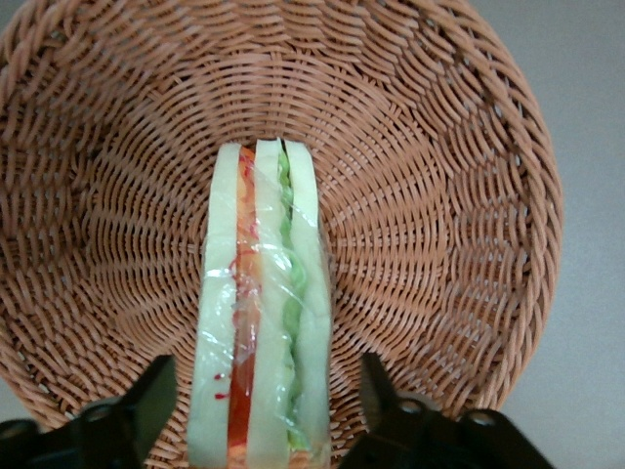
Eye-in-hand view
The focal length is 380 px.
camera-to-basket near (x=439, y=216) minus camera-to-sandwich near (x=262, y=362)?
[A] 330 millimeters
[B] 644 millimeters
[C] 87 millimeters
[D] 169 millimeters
C
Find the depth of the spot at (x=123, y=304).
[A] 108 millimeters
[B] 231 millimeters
B
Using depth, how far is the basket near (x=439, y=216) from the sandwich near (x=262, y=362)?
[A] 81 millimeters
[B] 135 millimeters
B
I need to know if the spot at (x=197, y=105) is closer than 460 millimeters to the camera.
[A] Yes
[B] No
A
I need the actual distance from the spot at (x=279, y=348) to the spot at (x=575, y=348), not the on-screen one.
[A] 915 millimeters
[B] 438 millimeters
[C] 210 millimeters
C
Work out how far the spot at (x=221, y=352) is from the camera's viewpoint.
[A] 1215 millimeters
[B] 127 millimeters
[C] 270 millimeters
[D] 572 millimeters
B
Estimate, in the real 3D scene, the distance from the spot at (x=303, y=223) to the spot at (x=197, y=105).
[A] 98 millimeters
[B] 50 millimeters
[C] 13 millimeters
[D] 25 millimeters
A
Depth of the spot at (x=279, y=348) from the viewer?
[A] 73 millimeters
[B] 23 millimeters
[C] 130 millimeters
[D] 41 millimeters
C
